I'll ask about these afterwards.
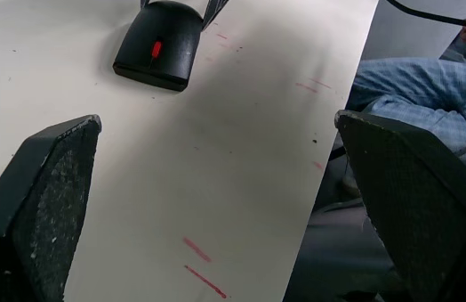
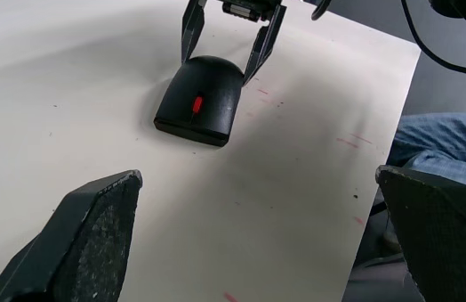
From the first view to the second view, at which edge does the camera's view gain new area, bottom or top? Top.
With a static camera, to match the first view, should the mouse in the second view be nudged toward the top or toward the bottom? Toward the top.
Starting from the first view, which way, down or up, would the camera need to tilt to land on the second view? Up.
